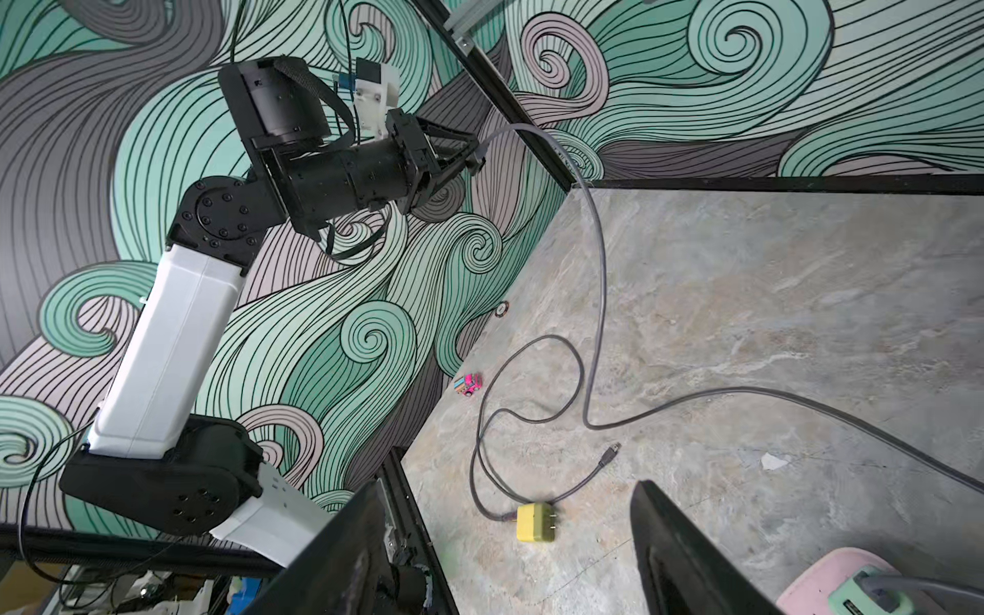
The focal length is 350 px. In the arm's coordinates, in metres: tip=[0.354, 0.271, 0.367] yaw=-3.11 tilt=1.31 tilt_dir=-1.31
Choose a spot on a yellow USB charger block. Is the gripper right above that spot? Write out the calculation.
Yellow USB charger block: at (534, 515)
Spot straight below the gripper: (774, 610)
Offset right in the image ~ -0.227 m
Offset up in the image ~ 0.098 m
Image right, in the arm's axes = (cos(yaw), sin(yaw)) = (cos(-3.11), sin(-3.11)) = (-1.000, -0.032)
Image up, in the arm's axes = (-sin(yaw), cos(yaw)) = (0.032, -1.000)
Move = offset right * image right + offset up * image up = -0.227 * (-1.000, -0.032) + 0.098 * (0.032, -1.000) = (0.230, -0.091) m
New position = tip + move = (0.354, 0.271) + (0.230, -0.091) = (0.584, 0.180) m
Length of the move = sqrt(0.230**2 + (-0.091)**2) = 0.247 m
Lined up (within 0.02 m)? 0.247 >= 0.02, so no
